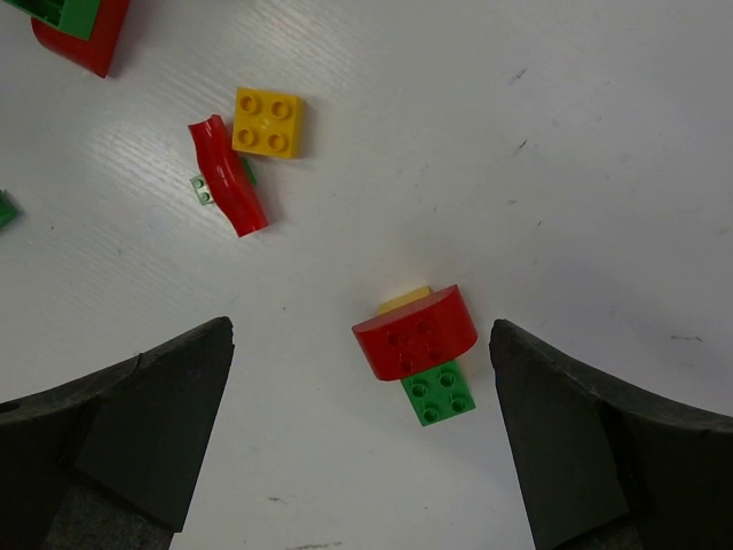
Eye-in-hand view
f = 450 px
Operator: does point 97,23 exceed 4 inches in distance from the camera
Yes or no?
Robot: yes
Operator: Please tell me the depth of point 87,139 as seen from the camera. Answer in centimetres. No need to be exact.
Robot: About 25 centimetres.
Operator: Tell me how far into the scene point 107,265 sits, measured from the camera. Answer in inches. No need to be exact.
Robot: 11 inches.
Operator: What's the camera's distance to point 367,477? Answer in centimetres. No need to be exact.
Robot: Approximately 30 centimetres.
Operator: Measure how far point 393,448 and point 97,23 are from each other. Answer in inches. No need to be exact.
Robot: Straight line: 11 inches.
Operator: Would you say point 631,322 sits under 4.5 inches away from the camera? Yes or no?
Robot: no
